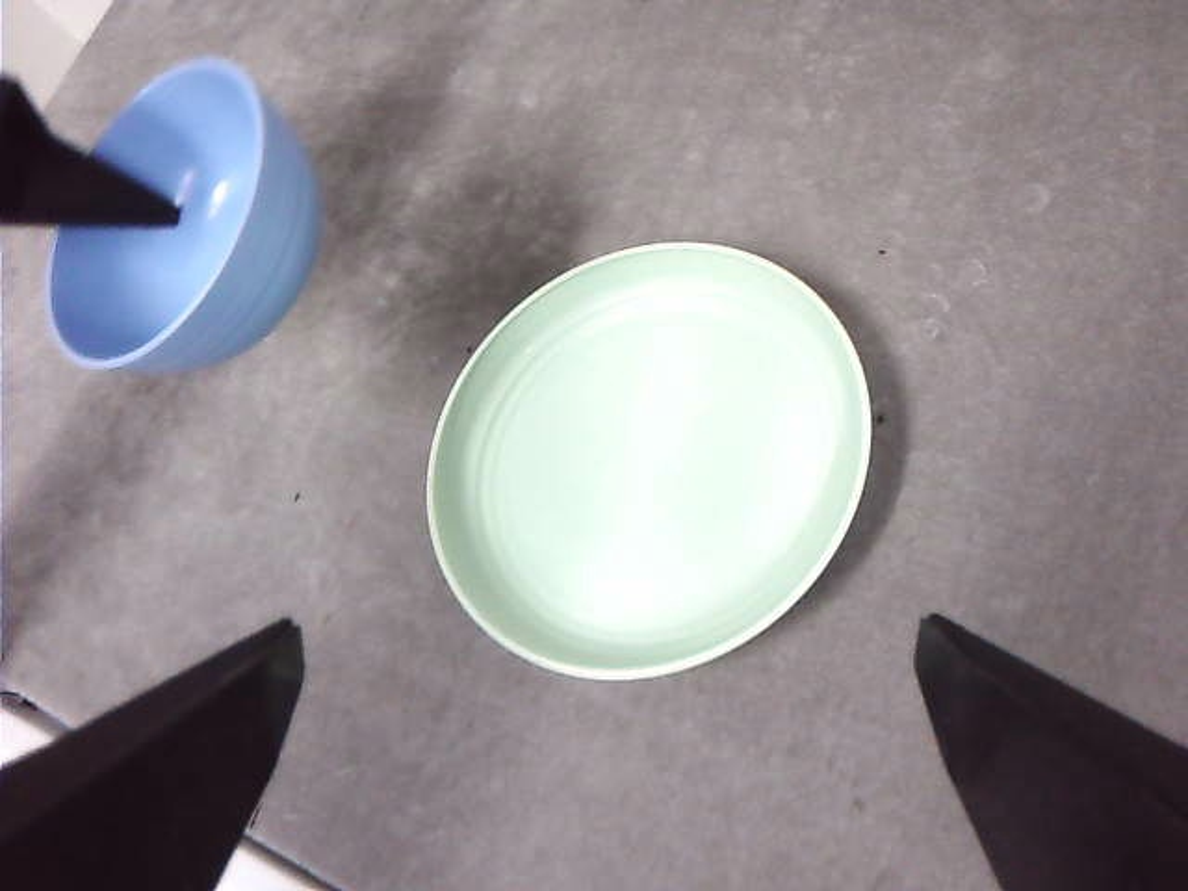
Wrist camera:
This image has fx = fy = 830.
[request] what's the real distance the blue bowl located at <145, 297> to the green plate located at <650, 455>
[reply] 9.3 inches
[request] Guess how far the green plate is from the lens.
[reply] 14.7 inches
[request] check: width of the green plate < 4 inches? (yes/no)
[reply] no
